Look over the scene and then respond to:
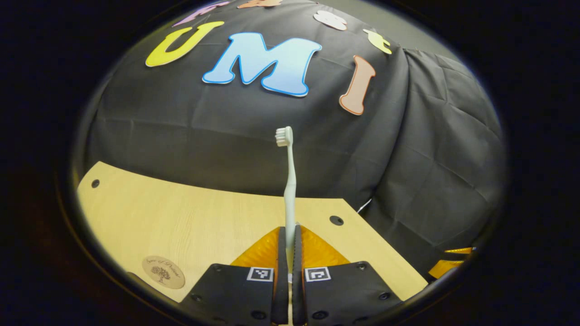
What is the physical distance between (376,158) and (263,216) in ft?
2.162

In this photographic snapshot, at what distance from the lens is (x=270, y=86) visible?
0.434 meters

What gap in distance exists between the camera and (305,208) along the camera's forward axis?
519mm

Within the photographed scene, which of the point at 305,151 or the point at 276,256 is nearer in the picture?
the point at 276,256

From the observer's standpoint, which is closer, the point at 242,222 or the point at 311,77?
the point at 242,222

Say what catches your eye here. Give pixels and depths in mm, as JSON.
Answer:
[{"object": "toothbrush", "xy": [291, 183], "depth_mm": 158}]

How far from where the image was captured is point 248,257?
0.077m

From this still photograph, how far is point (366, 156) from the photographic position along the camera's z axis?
673 mm

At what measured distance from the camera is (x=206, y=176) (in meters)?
0.495

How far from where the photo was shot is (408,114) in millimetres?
592

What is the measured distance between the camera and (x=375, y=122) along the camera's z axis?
23.91 inches

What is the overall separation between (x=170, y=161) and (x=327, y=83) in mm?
714

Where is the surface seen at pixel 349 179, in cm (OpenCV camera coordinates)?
(30.3, 7.7, 69.9)

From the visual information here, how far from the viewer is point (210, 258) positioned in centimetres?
22.1

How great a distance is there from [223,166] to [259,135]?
0.625ft

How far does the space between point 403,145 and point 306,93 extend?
0.626 m

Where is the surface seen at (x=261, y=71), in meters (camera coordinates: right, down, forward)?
(-0.103, -0.381, 0.402)
